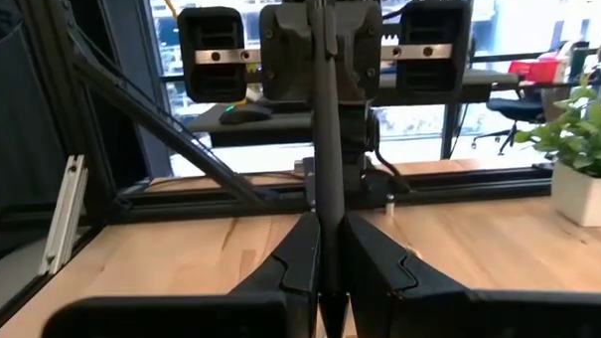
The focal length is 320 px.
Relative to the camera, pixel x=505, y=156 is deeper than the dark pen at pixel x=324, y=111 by 18.7 inches.
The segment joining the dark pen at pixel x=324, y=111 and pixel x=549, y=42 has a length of 160.1 inches.
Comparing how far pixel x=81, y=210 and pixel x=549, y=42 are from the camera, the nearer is pixel x=81, y=210.
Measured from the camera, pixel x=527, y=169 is 20.6 inches away.
